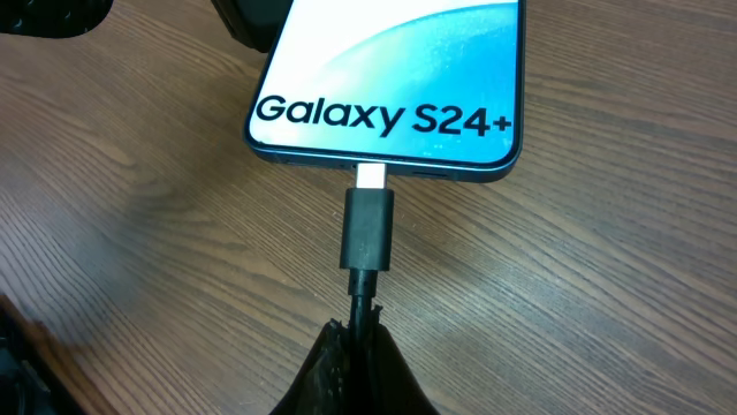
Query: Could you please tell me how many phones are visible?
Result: One phone
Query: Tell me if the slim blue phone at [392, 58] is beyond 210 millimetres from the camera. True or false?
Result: False
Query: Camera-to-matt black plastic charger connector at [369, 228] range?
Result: I'd say 90 millimetres.
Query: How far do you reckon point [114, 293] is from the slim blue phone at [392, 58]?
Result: They're about 392 millimetres apart.
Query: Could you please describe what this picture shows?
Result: A smartphone with "Galaxy S24+" on its screen is on a brown wood-grain surface, with a black cable connector at its bottom edge and black gripper parts in view.
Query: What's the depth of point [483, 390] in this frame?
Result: I'd estimate 268 millimetres.
